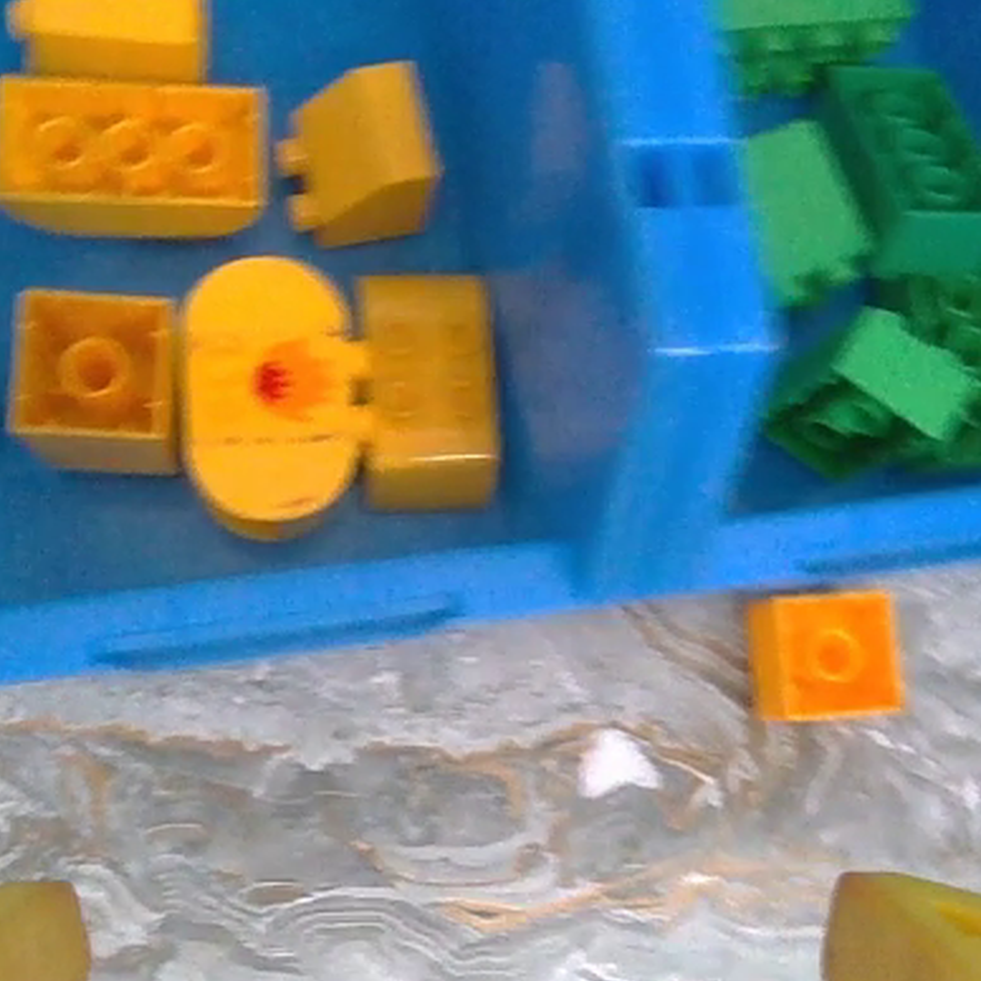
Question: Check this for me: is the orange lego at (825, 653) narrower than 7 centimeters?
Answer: Yep.

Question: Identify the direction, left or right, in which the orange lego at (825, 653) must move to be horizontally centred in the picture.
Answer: Left.

